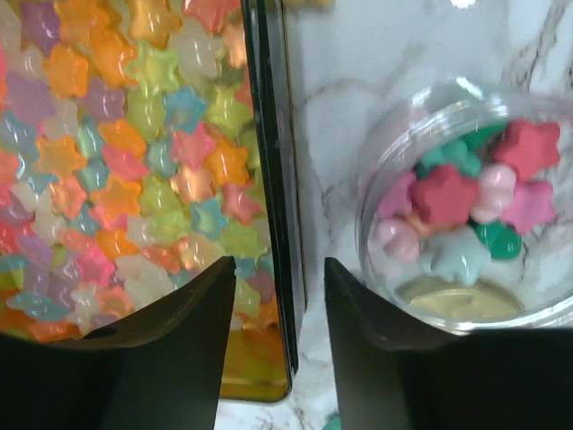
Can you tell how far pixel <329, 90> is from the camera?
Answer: 14.9 cm.
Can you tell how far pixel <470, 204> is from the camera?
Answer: 13.4 cm.
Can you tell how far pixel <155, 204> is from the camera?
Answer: 17.2 cm.
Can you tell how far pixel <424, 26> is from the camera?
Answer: 13.5 cm.
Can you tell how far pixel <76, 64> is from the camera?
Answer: 14.8 cm.
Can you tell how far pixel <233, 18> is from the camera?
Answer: 13.4 cm.
